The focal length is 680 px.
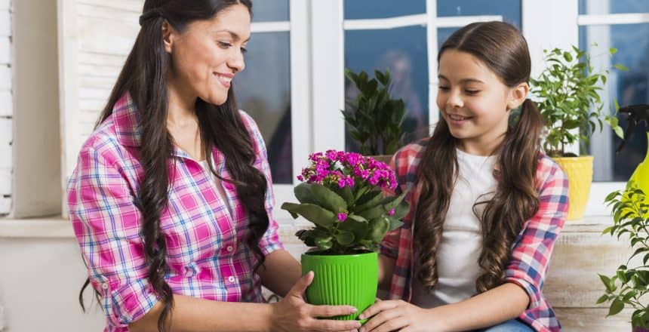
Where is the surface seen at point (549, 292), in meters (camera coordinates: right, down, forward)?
(0.58, 0.33, 1.77)

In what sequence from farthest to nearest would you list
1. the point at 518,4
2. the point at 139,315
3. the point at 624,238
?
1. the point at 518,4
2. the point at 624,238
3. the point at 139,315

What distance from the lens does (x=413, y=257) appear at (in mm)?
1617

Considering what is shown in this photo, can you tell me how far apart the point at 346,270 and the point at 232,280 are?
371mm

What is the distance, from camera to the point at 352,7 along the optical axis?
2211mm

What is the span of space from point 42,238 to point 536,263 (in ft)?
4.60

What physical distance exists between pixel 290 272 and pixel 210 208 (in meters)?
0.26

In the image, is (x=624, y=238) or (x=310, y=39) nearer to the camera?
(x=624, y=238)

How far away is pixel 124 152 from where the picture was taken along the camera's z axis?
1.41 metres

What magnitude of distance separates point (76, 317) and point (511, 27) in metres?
1.48

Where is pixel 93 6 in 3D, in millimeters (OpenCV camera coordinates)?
(-671, -464, 1991)

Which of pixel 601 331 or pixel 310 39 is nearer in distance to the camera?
pixel 601 331

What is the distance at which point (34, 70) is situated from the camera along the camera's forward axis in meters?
2.12

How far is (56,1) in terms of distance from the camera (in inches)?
85.4

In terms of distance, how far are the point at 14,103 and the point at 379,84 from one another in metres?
1.11

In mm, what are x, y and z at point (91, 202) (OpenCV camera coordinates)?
(-459, 72, 1349)

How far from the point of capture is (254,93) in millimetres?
2318

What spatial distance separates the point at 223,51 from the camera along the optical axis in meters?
1.44

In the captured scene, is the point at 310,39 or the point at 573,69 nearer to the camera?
the point at 573,69

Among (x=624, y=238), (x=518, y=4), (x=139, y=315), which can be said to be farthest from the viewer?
(x=518, y=4)

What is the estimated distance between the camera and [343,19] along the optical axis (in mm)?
2184

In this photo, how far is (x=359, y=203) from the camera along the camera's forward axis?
128 cm

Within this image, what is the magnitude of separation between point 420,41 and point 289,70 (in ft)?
1.45
